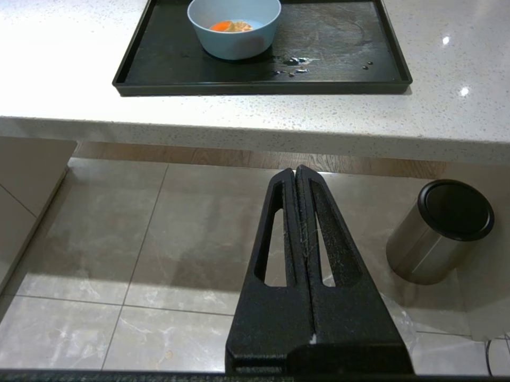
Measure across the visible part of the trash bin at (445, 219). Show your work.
Physical size ~ 37.6 cm
Endpoints: (395, 272), (475, 189)
Apparent size = sqrt((475 - 395)**2 + (272 - 189)**2) = 115 px
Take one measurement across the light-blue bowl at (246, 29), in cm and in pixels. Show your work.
Physical size ~ 10.2 cm
Endpoints: (195, 29), (275, 29)
Apparent size = 275 - 195 = 80 px
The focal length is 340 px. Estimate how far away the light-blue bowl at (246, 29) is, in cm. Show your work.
Depth = focal length * physical size / apparent size = 340 * 10.2 / 80 = 43.3 cm
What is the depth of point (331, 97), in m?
0.43
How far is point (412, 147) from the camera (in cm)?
40.1
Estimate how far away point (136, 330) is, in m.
1.08
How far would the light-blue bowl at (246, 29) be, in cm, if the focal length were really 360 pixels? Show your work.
Depth = focal length * physical size / apparent size = 360 * 10.2 / 80 = 45.9 cm
